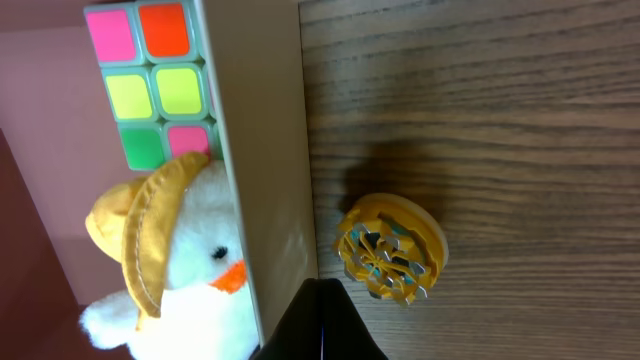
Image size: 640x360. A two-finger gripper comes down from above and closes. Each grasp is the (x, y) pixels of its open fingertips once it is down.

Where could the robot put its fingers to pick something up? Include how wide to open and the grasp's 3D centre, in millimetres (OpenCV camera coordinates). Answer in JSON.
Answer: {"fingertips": [[312, 237], [465, 236]], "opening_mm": 75, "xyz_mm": [35, 29, 163]}

